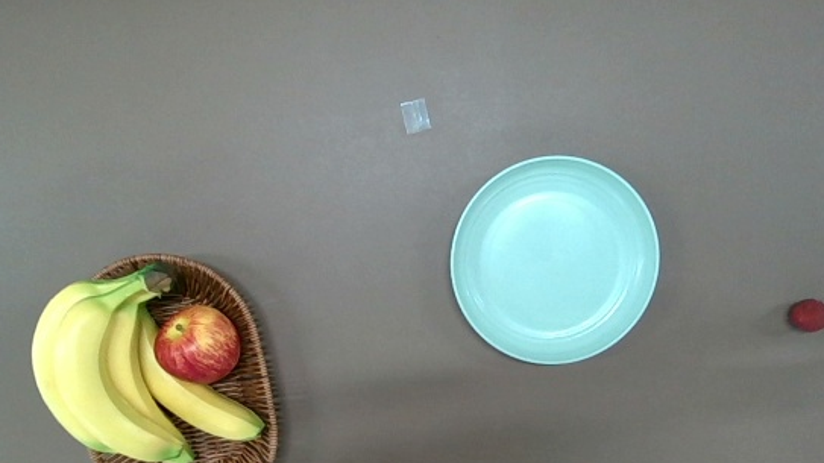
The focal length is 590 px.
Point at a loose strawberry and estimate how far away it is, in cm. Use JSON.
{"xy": [809, 314], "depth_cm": 55.4}
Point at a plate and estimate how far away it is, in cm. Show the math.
Location: (557, 260)
Edges: (449, 261), (659, 261)
Span in pixels = 659 - 449 = 210 px
Real span: about 19.7 cm
Depth = focal length * real span / span in pixels = 590 * 19.7 / 210 = 55.3 cm
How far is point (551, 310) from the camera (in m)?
0.580
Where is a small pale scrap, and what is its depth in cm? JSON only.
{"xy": [416, 116], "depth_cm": 56.7}
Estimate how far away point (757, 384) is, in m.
0.585
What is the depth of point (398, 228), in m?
0.583
